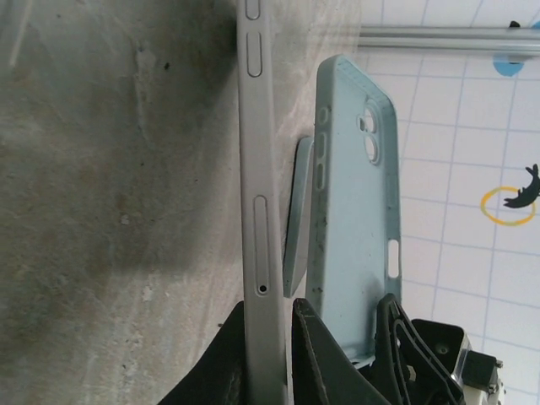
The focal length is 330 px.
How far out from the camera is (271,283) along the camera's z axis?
0.238ft

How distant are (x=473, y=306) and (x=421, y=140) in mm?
301

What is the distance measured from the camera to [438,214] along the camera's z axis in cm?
58.2

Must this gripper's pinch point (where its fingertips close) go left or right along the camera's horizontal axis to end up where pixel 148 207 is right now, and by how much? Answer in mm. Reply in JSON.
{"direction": "left", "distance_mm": 38}

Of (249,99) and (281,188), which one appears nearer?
(249,99)

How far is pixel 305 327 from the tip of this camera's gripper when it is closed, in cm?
2.3

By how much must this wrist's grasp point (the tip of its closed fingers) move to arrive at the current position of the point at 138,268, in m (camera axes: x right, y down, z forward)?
(-0.042, -0.013, 0.007)

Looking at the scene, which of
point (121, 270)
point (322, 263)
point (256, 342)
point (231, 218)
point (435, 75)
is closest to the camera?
point (256, 342)

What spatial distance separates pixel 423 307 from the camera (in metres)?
0.568

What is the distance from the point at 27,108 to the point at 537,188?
0.694 metres

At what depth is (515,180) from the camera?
0.558 meters

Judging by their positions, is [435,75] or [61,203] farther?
[435,75]

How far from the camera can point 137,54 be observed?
8.7 cm

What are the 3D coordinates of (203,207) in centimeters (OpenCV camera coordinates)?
(-2.7, 0.2, 13.6)

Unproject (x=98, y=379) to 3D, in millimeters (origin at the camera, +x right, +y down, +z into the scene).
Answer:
(-48, 49, 92)

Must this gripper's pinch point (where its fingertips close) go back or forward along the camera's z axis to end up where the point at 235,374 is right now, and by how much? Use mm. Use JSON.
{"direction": "back", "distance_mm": 37}

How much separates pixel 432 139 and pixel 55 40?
2.105 ft

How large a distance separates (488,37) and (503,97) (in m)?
0.108

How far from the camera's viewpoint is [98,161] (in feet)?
0.264

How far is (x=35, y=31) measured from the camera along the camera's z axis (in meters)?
0.061

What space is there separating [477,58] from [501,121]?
0.127 meters

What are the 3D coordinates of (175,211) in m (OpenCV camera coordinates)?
(-0.033, 0.003, 0.116)

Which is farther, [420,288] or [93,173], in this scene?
[420,288]

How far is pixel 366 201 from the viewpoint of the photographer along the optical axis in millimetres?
178

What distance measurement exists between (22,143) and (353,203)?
0.448 ft

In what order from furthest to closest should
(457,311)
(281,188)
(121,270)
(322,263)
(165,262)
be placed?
(457,311), (281,188), (322,263), (165,262), (121,270)

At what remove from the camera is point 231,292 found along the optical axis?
0.183 m
